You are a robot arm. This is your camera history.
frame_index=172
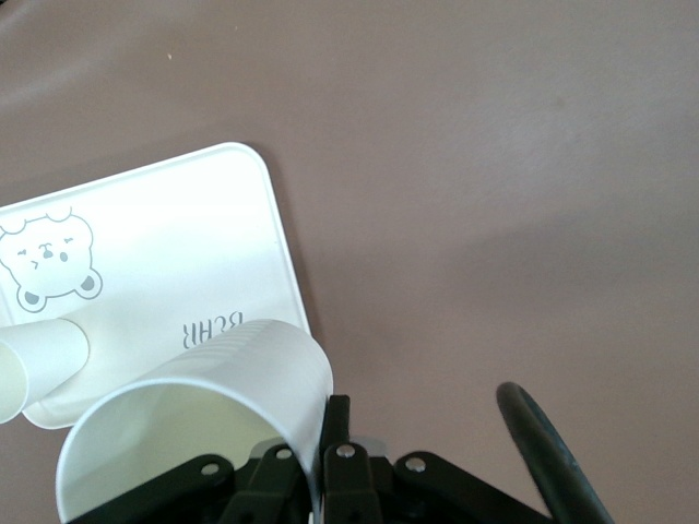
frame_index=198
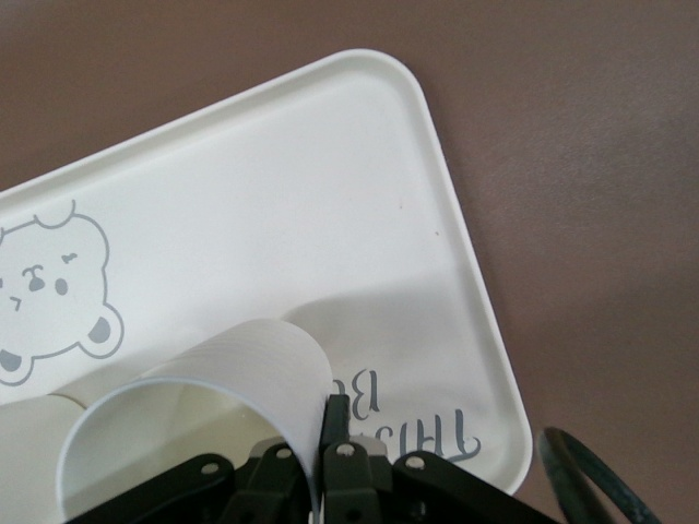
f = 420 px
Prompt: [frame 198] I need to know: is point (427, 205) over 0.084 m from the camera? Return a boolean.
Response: True

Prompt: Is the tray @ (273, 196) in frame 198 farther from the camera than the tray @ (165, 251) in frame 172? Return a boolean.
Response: False

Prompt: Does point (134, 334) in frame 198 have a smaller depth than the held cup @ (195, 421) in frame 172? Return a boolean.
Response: False

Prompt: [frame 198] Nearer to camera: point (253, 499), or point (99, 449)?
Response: Point (253, 499).

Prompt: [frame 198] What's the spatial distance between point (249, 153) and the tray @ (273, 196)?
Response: 0.026 m.

